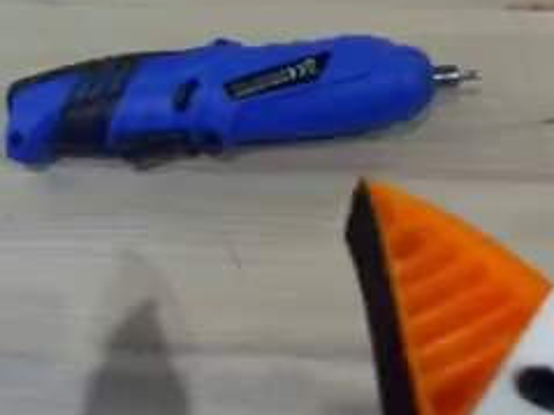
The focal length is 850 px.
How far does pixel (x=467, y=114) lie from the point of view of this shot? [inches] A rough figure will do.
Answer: It's roughly 17 in from the lens.
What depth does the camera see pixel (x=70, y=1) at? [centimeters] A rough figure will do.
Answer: Approximately 44 cm.
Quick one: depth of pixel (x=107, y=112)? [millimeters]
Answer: It's about 392 mm away.
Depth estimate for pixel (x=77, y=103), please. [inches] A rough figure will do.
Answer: About 15 in from the camera.
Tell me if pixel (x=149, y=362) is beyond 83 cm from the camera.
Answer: No
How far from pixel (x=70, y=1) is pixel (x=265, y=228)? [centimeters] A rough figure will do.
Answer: I get 16 cm.
